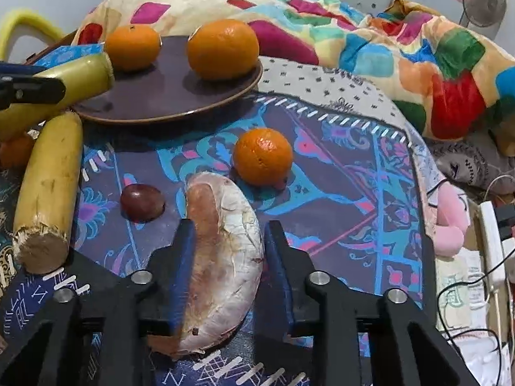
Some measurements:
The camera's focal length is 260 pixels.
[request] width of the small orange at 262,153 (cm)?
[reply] roughly 3.6 cm
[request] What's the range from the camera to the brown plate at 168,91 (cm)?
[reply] roughly 23.2 cm
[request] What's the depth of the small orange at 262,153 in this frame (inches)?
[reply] roughly 5.8 in
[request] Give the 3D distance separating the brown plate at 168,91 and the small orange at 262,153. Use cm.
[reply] roughly 12.8 cm
